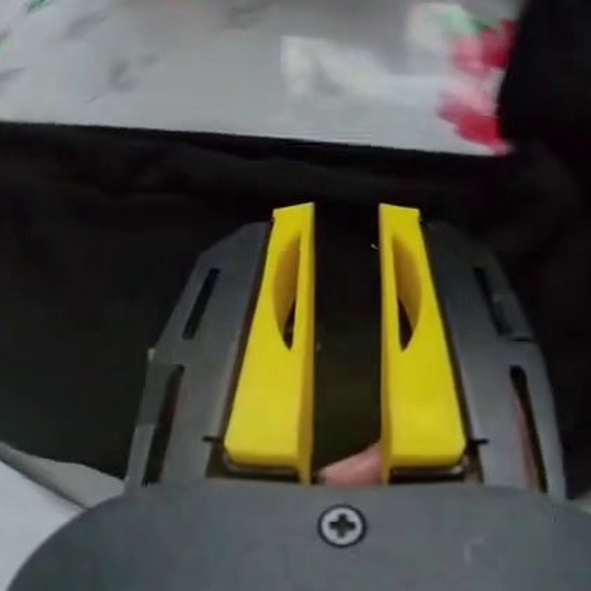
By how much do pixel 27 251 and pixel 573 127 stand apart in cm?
44.0

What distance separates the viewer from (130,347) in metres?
0.276

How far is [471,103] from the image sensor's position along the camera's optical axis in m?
0.277

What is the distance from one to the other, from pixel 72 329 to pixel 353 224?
22.7cm

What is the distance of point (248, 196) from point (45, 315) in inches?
7.53

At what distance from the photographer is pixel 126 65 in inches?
12.94

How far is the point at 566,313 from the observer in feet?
0.741

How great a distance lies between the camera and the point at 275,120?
296mm

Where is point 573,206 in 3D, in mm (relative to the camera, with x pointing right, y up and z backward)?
(184, 53, -218)

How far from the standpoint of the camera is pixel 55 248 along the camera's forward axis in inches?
11.67

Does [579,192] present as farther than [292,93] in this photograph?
No

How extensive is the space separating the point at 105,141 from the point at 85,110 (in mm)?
70

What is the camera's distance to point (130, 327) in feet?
0.914

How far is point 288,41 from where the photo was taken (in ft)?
1.012

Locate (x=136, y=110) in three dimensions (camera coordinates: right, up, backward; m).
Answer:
(-0.147, 0.160, -0.316)

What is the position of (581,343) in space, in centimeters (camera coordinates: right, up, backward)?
(19.1, -4.0, -22.7)

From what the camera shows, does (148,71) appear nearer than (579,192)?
No

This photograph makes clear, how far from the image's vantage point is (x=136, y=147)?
29.2 centimetres

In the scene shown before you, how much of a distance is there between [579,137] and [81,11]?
536 mm

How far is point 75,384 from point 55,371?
22 mm
